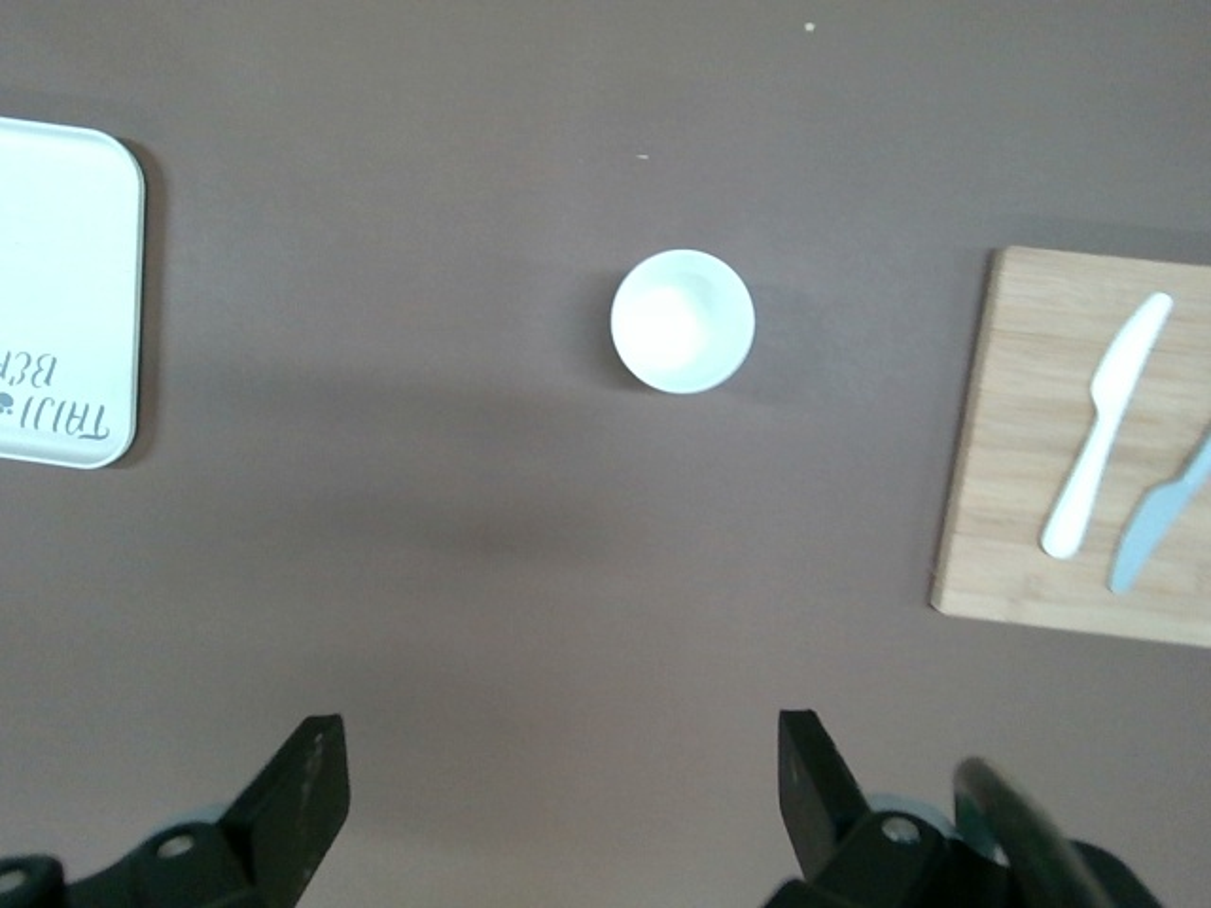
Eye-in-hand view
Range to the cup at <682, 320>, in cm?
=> 45.4 cm
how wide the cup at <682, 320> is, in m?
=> 0.080 m
